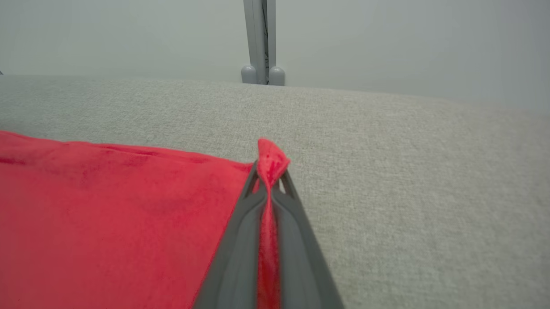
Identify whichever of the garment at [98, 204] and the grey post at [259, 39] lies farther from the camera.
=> grey post
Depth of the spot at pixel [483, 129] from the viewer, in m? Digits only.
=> 0.203
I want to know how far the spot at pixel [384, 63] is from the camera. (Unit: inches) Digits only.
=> 18.3
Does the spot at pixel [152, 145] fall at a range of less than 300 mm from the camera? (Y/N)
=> Y
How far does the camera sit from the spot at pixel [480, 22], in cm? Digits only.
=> 37.7
